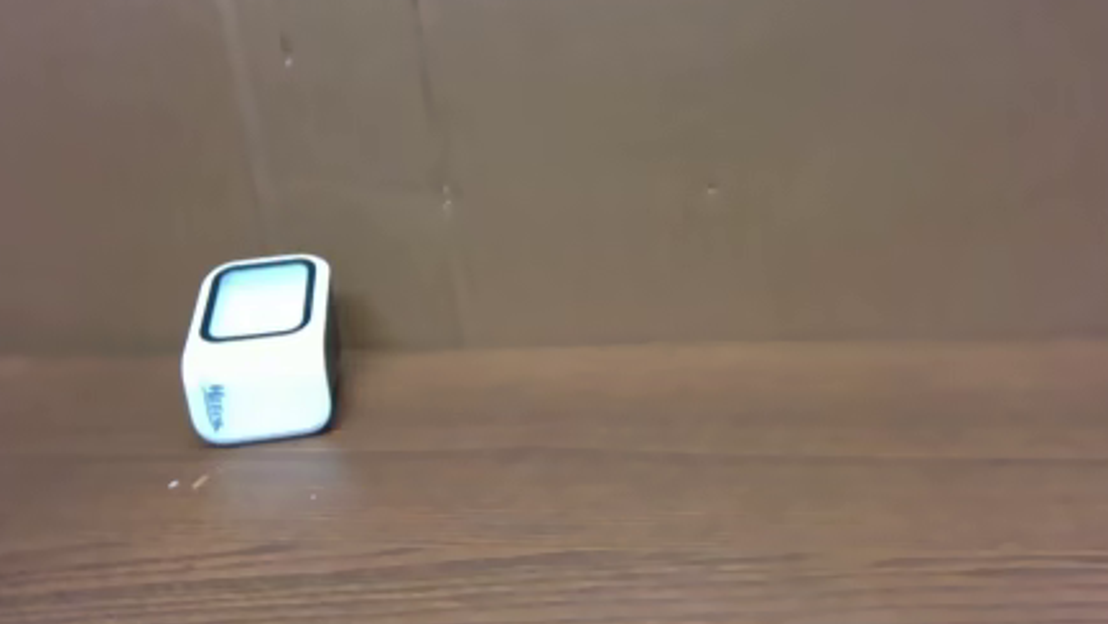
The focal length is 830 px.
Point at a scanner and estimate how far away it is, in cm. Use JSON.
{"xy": [266, 345], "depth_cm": 51.7}
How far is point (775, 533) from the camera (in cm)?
41.0
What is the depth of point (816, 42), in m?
0.528
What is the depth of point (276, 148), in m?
0.607
